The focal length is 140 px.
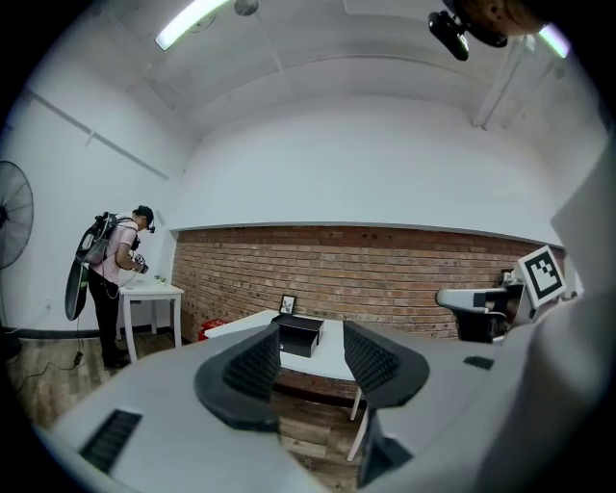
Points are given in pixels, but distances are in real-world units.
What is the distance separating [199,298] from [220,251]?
1.897 ft

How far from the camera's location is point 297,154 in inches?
44.72

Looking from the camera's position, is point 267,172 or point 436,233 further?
point 267,172

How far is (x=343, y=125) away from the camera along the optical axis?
1.085 m

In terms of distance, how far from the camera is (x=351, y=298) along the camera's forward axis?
95.2cm

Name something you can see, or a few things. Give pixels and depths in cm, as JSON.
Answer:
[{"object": "table", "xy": [326, 359], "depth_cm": 46.0}, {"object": "box", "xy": [298, 331], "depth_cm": 60.8}]

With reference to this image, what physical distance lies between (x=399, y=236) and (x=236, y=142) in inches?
79.89

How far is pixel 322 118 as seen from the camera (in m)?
1.165

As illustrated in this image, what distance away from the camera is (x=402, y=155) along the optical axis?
896mm

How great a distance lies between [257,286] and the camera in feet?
3.760

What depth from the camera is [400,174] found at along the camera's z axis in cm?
88.0

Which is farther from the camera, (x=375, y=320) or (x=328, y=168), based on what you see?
(x=328, y=168)

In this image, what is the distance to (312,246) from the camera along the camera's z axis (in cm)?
109.7

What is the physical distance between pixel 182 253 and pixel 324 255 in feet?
5.901

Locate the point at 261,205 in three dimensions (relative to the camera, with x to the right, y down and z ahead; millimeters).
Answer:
(-401, -345, 1121)

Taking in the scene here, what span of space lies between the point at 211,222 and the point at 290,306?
1.086 meters

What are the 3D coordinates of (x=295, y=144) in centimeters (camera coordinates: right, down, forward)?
(-13.5, -94.9, 116.7)

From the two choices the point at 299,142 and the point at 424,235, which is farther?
the point at 299,142
